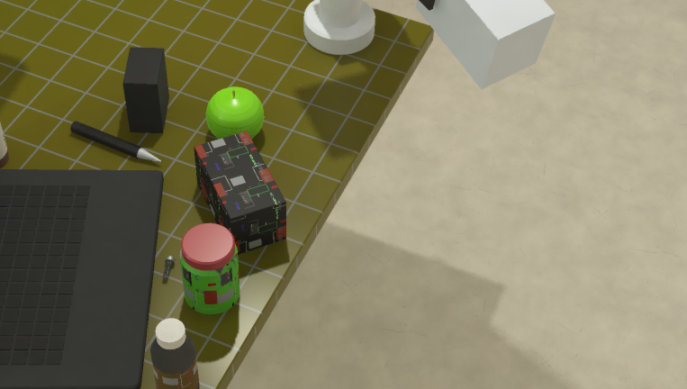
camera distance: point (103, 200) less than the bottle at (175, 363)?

no

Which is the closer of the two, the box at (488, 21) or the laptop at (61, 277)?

The box, by the look of it.

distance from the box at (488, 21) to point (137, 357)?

Looks like 0.53 m.

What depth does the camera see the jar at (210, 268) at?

It's 1.27 m away.

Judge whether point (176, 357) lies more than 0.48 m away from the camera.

yes

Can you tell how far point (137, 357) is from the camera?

1.28 m.

